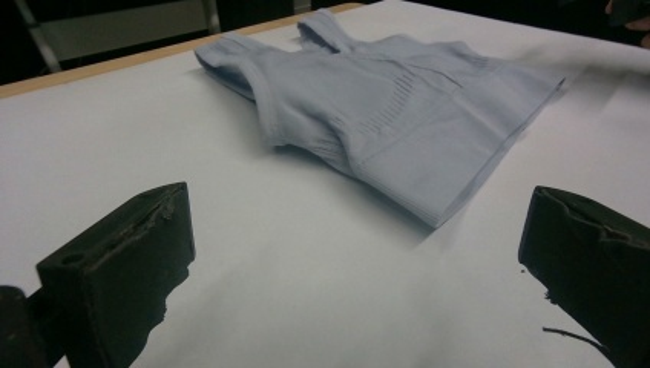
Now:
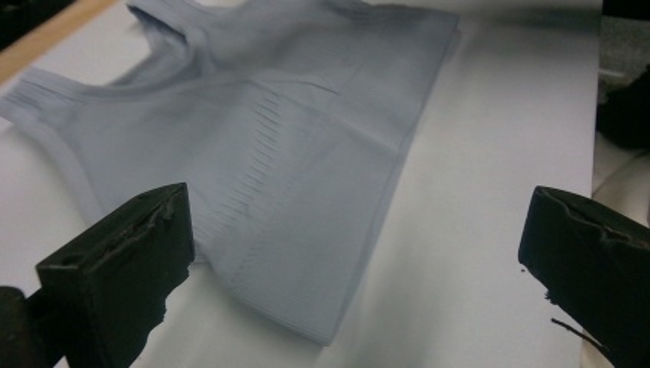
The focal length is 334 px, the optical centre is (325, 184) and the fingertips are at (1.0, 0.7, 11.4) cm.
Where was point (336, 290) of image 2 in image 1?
[445, 196]
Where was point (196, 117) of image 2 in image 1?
[349, 74]
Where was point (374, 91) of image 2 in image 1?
[490, 96]
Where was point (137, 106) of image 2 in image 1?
[306, 57]
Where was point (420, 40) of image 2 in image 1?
[529, 83]
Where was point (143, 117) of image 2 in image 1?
[309, 64]
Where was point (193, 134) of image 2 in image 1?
[344, 81]
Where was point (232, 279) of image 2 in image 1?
[362, 161]
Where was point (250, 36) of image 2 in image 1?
[389, 52]
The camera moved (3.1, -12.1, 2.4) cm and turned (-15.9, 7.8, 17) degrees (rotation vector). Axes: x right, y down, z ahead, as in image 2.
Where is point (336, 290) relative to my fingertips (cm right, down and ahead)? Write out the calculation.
Match in image 1: (445, 196)
Lens distortion: small
With the camera's turn undone = (445, 196) rotated by (15.9, -7.8, -17) degrees = (385, 75)
Parallax in y = 75 - 290 = -215 px
Pixels from centre = 75 - 184 = -109 px
Depth = (focal length × move down - pixels from centre × move ahead) / parallax = (334 × (-12.1) - (-109) × 2.4) / (-215) = (-4041.4 - (-261.6)) / (-215) = -3779.8 / (-215) = 17.6 cm
Right of the camera = (x - centre x) × depth / focal length = (336 - 325) × 17.6 / 334 = 0.6 cm
Down from the camera = (y - centre y) × depth / focal length = (290 - 184) × 17.6 / 334 = 5.6 cm
Offset = (right, down, depth) - fingertips = (0.6, 5.6, 17.6) - (1.0, 0.7, 11.4) = (-0.4, 4.9, 6.2) cm
Would closing now pinch that exact spot? no
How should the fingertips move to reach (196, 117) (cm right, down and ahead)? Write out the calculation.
Match in image 1: (349, 74)
Lens distortion: small
With the camera's turn undone = (349, 74) rotated by (15.9, -7.8, -17) degrees = (250, -38)
Parallax in y = -38 - 117 = -155 px
Pixels from centre = -38 - 184 = -222 px
Depth = (focal length × move down - pixels from centre × move ahead) / parallax = (334 × (-12.1) - (-222) × 2.4) / (-155) = (-4041.4 - (-532.8)) / (-155) = -3508.6 / (-155) = 22.6 cm
Right of the camera = (x - centre x) × depth / focal length = (196 - 325) × 22.6 / 334 = -8.7 cm
Down from the camera = (y - centre y) × depth / focal length = (117 - 184) × 22.6 / 334 = -4.5 cm
Offset = (right, down, depth) - fingertips = (-8.7, -4.5, 22.6) - (1.0, 0.7, 11.4) = (-9.7, -5.2, 11.2) cm
Would closing now pinch that exact spot? no
